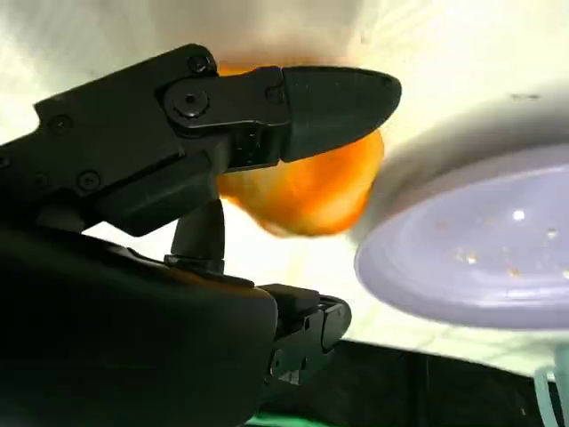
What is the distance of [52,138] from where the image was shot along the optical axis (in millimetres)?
62

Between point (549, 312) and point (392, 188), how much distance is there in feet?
0.542

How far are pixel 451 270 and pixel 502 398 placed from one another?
0.672m

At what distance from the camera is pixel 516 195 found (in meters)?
0.169

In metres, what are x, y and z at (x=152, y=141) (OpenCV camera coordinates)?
(-0.025, -0.014, 0.066)

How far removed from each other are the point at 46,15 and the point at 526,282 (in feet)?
0.990

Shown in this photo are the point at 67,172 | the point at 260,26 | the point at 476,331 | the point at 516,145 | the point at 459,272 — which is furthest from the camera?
the point at 476,331

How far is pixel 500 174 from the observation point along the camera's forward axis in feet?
0.421

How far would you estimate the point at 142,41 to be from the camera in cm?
13.7

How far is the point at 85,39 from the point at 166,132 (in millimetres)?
108

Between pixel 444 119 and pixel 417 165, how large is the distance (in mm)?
28

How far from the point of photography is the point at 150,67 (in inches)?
2.72

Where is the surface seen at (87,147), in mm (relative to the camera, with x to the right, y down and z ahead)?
(-36, -13, 63)

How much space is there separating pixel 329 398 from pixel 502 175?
2.193 feet

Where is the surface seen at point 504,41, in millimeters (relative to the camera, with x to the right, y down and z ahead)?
(74, -59, 116)

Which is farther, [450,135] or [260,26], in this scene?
[450,135]

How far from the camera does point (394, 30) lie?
11.9 cm

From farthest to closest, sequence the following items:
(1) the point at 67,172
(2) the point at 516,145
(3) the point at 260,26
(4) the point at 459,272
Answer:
1. (4) the point at 459,272
2. (2) the point at 516,145
3. (3) the point at 260,26
4. (1) the point at 67,172

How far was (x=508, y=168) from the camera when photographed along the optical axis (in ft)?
0.421

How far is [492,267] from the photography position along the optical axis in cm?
22.7

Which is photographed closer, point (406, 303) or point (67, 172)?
point (67, 172)

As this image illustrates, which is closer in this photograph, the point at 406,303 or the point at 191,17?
the point at 191,17

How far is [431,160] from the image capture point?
164 millimetres
